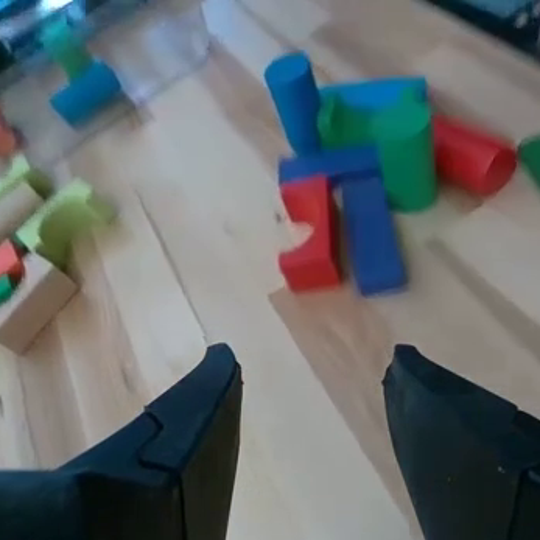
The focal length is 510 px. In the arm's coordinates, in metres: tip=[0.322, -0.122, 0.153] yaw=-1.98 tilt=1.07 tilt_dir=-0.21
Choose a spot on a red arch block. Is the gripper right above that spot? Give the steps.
Red arch block: at (307, 263)
Where the gripper would land: (403, 530)
Offset right in the image ≈ -0.024 m
Offset up in the image ≈ 0.125 m
Image right, in the arm's axes = (cos(yaw), sin(yaw)) = (cos(-1.98), sin(-1.98)) = (-0.398, -0.917)
Image up, in the arm's axes = (-sin(yaw), cos(yaw)) = (0.917, -0.398)
Move = offset right × image right + offset up × image up = -0.024 × (-0.398, -0.917) + 0.125 × (0.917, -0.398) = (0.124, -0.028) m
Goal = tip + move = (0.322, -0.122) + (0.124, -0.028) = (0.446, -0.150) m
Distance to move = √(0.124² + (-0.028)²) = 0.127 m
Lined up (within 0.02 m)? 0.127 ≥ 0.02, so no
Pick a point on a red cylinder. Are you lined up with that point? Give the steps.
Red cylinder: at (475, 156)
Where the gripper would land: (403, 530)
Offset right in the image ≈ 0.074 m
Offset up in the image ≈ 0.172 m
Image right, in the arm's axes = (cos(yaw), sin(yaw)) = (cos(-1.98), sin(-1.98)) = (-0.398, -0.917)
Image up, in the arm's axes = (-sin(yaw), cos(yaw)) = (0.917, -0.398)
Move = offset right × image right + offset up × image up = 0.074 × (-0.398, -0.917) + 0.172 × (0.917, -0.398) = (0.128, -0.136) m
Goal = tip + move = (0.322, -0.122) + (0.128, -0.136) = (0.450, -0.258) m
Distance to move = √(0.128² + (-0.136)²) = 0.187 m
Lined up (within 0.02 m)? 0.187 ≥ 0.02, so no
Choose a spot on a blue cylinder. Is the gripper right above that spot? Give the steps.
Blue cylinder: at (288, 77)
Where the gripper would land: (403, 530)
Offset right in the image ≈ -0.016 m
Offset up in the image ≈ 0.236 m
Image right, in the arm's axes = (cos(yaw), sin(yaw)) = (cos(-1.98), sin(-1.98)) = (-0.398, -0.917)
Image up, in the arm's axes = (-sin(yaw), cos(yaw)) = (0.917, -0.398)
Move = offset right × image right + offset up × image up = -0.016 × (-0.398, -0.917) + 0.236 × (0.917, -0.398) = (0.223, -0.079) m
Goal = tip + move = (0.322, -0.122) + (0.223, -0.079) = (0.545, -0.201) m
Distance to move = √(0.223² + (-0.079)²) = 0.237 m
Lined up (within 0.02 m)? 0.237 ≥ 0.02, so no
